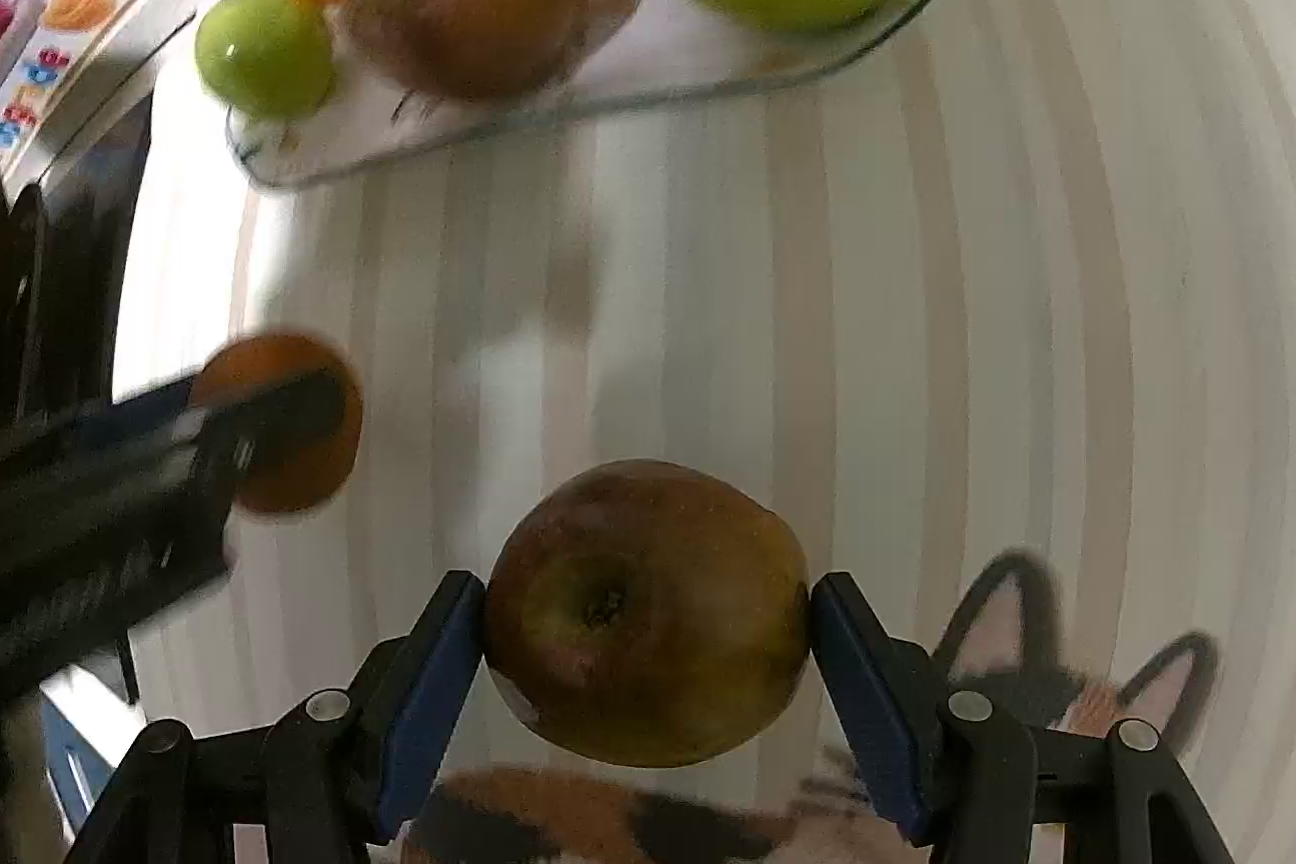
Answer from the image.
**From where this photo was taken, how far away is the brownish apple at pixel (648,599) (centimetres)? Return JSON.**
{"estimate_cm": 9.6}

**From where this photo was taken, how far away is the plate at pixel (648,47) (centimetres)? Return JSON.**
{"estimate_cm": 15.6}

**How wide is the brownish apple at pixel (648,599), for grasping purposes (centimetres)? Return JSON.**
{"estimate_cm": 5.8}

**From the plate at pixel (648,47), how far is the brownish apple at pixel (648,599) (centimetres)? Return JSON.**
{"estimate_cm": 14.9}

